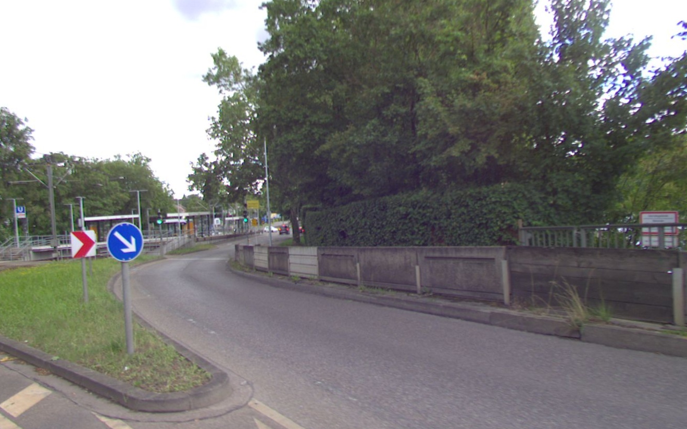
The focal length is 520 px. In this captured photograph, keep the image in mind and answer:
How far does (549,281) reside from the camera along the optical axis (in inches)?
306

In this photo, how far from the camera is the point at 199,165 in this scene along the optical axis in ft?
132

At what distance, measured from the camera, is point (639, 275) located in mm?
6716

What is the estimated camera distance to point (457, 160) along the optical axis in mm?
11133

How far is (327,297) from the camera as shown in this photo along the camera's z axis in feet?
40.5

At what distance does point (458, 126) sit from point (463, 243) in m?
2.44

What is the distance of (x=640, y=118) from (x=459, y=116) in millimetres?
3158

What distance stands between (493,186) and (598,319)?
4.77 metres

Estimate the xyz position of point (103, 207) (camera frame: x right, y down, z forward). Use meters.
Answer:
(-36.76, -1.08, 78.08)

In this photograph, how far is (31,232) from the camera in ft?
224

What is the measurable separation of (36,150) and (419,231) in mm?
57690

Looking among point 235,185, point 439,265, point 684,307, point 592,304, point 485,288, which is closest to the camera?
point 684,307

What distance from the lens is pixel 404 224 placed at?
13.0 metres

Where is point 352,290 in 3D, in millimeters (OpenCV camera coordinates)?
(214, 1768, 12429)

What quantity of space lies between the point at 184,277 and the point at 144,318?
44.7 ft

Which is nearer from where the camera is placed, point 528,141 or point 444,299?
point 444,299

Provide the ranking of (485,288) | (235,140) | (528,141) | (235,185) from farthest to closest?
(235,185) > (235,140) > (528,141) > (485,288)

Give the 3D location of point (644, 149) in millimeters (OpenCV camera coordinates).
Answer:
(5516, -1154, 9834)

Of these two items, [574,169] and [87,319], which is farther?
[574,169]

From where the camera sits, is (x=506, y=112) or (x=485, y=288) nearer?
(x=485, y=288)

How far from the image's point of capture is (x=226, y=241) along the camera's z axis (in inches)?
2960

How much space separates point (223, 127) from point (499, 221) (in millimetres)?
29903

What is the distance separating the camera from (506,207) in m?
10.4
